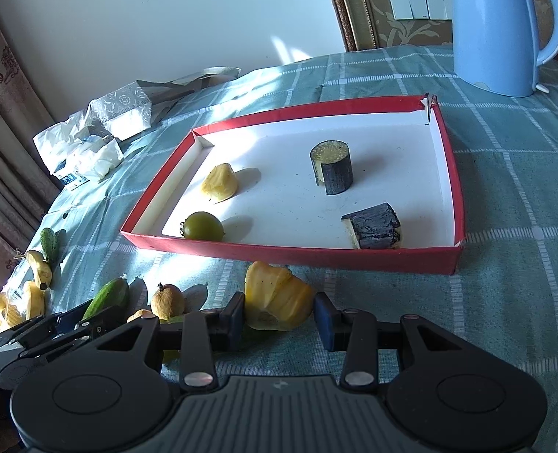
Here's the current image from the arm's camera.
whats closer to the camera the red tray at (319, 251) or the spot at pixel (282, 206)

red tray at (319, 251)

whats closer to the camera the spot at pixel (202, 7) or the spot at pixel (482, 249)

spot at pixel (482, 249)

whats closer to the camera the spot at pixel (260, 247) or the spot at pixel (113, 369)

spot at pixel (113, 369)

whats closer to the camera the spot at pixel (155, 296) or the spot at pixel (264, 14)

spot at pixel (155, 296)

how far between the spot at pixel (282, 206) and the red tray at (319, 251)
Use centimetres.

9.0

